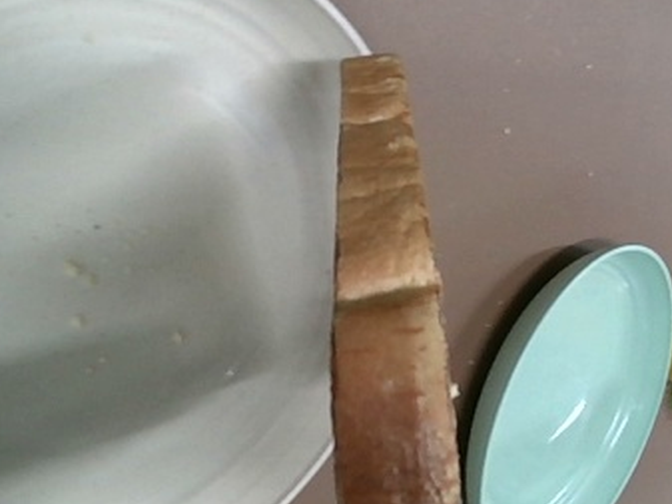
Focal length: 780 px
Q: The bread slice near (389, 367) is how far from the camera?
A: 4.7 in.
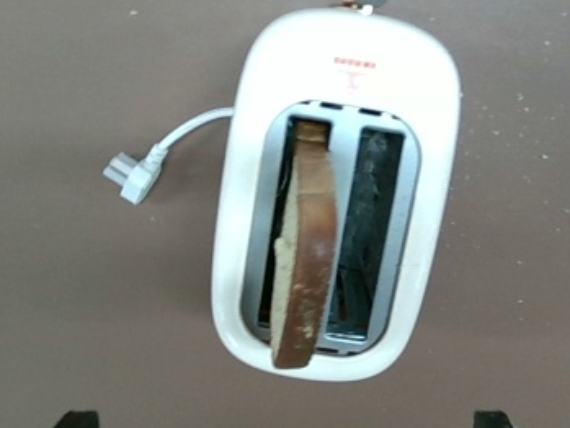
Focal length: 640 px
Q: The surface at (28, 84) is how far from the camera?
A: 20.1 in.
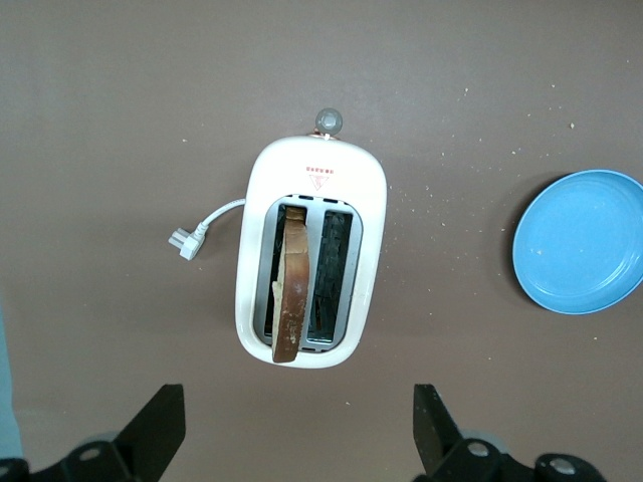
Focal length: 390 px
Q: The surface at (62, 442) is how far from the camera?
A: 22.6 in.
